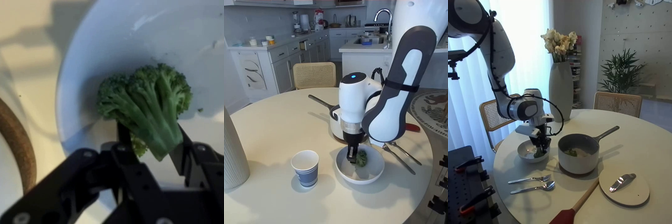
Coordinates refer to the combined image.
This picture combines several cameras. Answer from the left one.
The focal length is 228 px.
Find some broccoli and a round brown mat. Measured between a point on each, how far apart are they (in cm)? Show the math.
Broccoli: at (143, 99), depth: about 14.6 cm
Round brown mat: at (5, 124), depth: about 18.0 cm
Difference across the image: about 10.5 cm
Depth difference = 18.0 - 14.6 = 3.4 cm
Distance = sqrt(difference across the image^2 + depth difference^2) = sqrt(10.5^2 + 3.4^2) = 11.0 cm
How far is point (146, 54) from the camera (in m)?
0.16
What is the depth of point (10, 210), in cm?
8.3
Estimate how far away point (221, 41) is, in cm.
15.7
